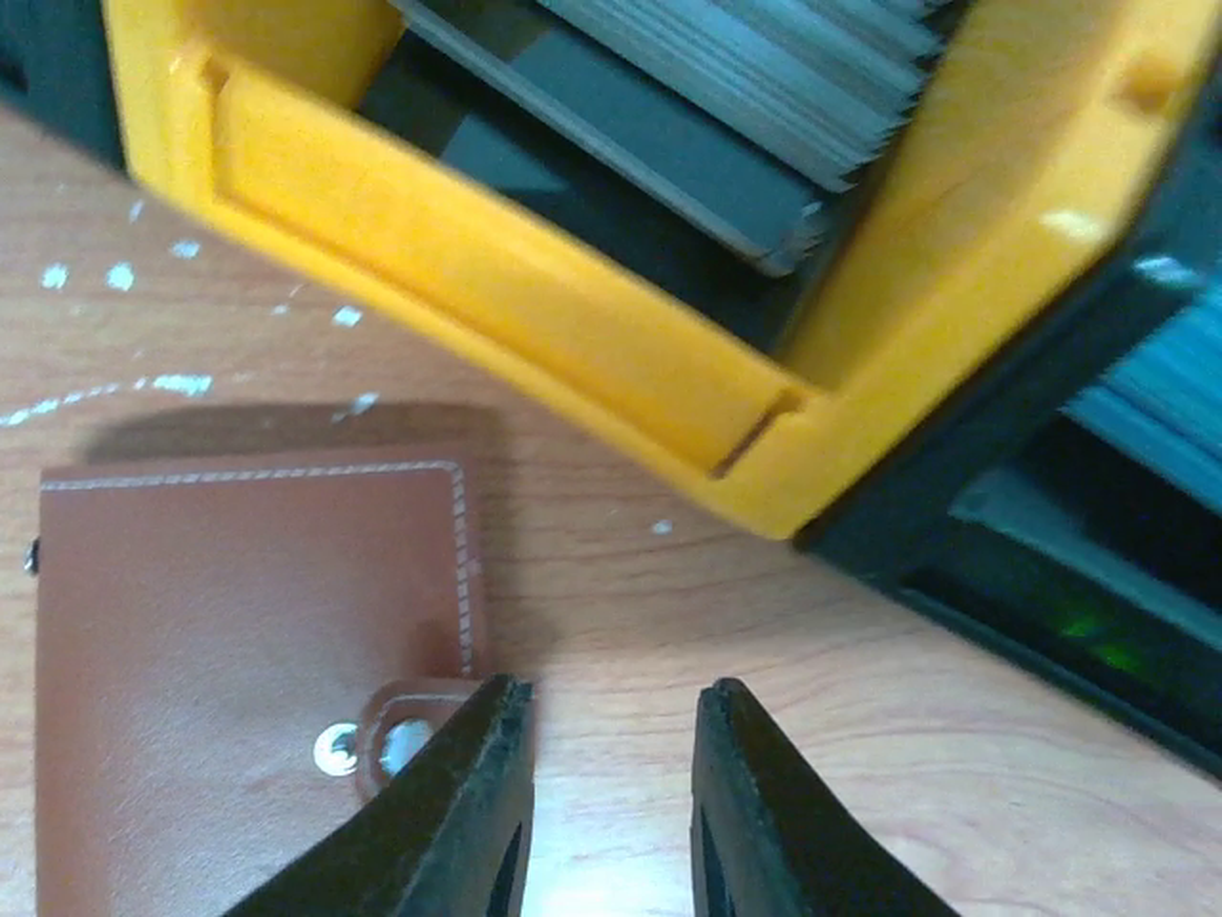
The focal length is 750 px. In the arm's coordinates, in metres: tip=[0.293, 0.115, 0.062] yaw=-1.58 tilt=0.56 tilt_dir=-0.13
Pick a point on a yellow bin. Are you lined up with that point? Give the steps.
Yellow bin: at (573, 325)
Going straight down, the gripper lands at: (603, 638)
Offset right in the image ≈ -0.005 m
Offset up in the image ≈ 0.052 m
Image right, in the arm's axes = (cos(yaw), sin(yaw)) = (cos(-1.58), sin(-1.58)) = (-0.009, -1.000)
Image up, in the arm's axes = (-sin(yaw), cos(yaw)) = (1.000, -0.009)
Move = offset right · image right + offset up · image up = -0.005 · (-0.009, -1.000) + 0.052 · (1.000, -0.009) = (0.052, 0.005) m
Target = tip + move = (0.293, 0.115) + (0.052, 0.005) = (0.345, 0.120) m
Length of the move = √(0.052² + 0.005²) = 0.052 m
Lined up (within 0.02 m)? 0.052 ≥ 0.02, so no
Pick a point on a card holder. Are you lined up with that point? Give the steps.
Card holder: at (230, 610)
Going straight down, the gripper lands at: (603, 638)
Offset right in the image ≈ -0.069 m
Offset up in the image ≈ 0.007 m
Image right, in the arm's axes = (cos(yaw), sin(yaw)) = (cos(-1.58), sin(-1.58)) = (-0.009, -1.000)
Image up, in the arm's axes = (-sin(yaw), cos(yaw)) = (1.000, -0.009)
Move = offset right · image right + offset up · image up = -0.069 · (-0.009, -1.000) + 0.007 · (1.000, -0.009) = (0.008, 0.069) m
Target = tip + move = (0.293, 0.115) + (0.008, 0.069) = (0.301, 0.184) m
Length of the move = √(0.008² + 0.069²) = 0.069 m
Lined up (within 0.02 m)? 0.069 ≥ 0.02, so no
